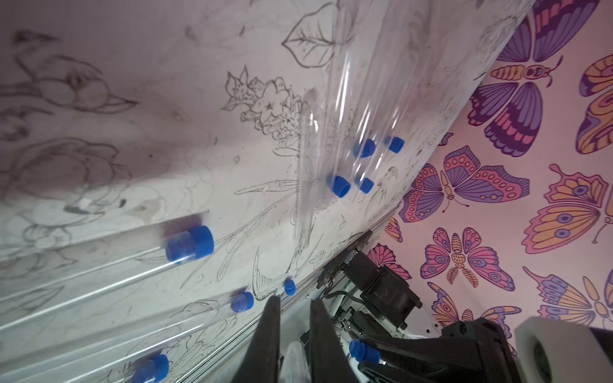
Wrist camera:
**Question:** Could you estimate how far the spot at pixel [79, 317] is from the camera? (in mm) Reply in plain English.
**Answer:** From the viewpoint of this photo, the spot at pixel [79, 317] is 100 mm away.

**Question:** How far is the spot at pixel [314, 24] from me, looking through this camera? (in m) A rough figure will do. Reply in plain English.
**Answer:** The distance between the lens and the spot at pixel [314, 24] is 0.10 m.

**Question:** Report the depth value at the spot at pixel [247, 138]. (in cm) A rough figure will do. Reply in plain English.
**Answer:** The distance from the camera to the spot at pixel [247, 138] is 11 cm.

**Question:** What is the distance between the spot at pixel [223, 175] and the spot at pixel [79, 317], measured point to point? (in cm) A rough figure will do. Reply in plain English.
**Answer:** Measured in 3D, the distance from the spot at pixel [223, 175] to the spot at pixel [79, 317] is 9 cm.

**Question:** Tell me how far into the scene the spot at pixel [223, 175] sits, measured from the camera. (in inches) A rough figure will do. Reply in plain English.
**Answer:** The spot at pixel [223, 175] is at a depth of 4 in.

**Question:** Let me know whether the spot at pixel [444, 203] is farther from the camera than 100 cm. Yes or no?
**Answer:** no

